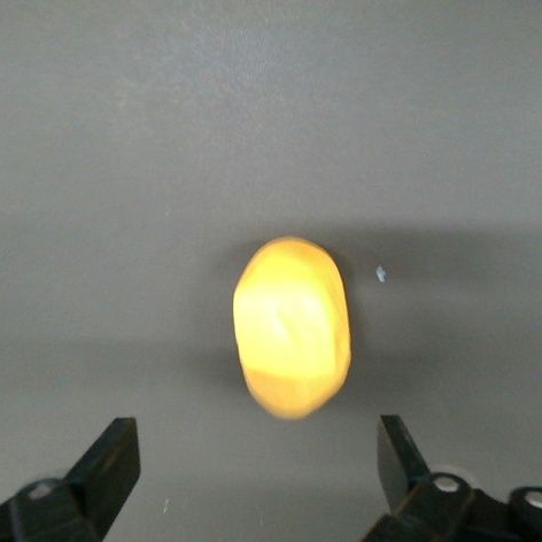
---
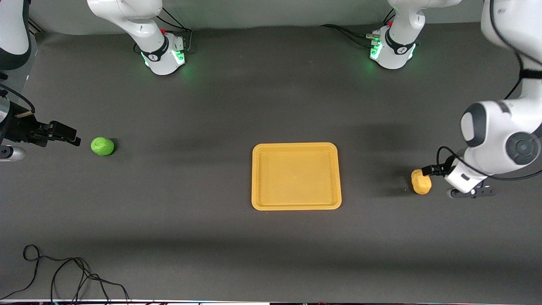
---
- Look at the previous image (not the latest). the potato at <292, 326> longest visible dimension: 10 centimeters
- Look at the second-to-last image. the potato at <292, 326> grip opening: 6 centimeters
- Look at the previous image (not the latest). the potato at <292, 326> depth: 21 centimeters
